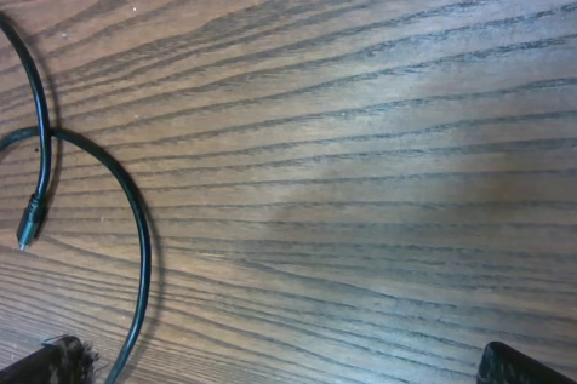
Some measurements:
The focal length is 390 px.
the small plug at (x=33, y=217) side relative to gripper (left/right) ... left
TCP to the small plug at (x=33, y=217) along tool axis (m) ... 0.128
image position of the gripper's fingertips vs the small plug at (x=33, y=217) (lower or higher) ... lower
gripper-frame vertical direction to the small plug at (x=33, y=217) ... down
